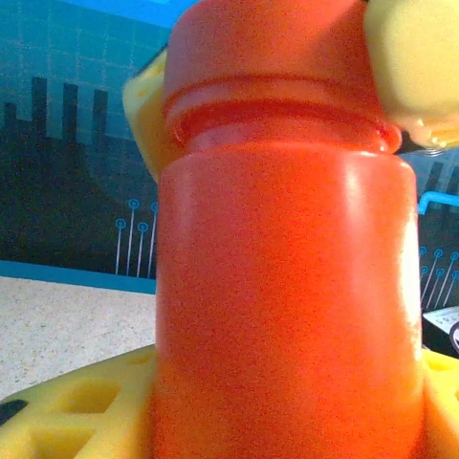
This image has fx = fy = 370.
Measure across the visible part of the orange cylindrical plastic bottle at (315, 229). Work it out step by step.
Physical span ~ 4.5 cm
Endpoints: (158, 229), (416, 229)
Apparent span = 416 - 158 = 258 px
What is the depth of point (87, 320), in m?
0.515
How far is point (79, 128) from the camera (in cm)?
57.1
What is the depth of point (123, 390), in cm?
6.3
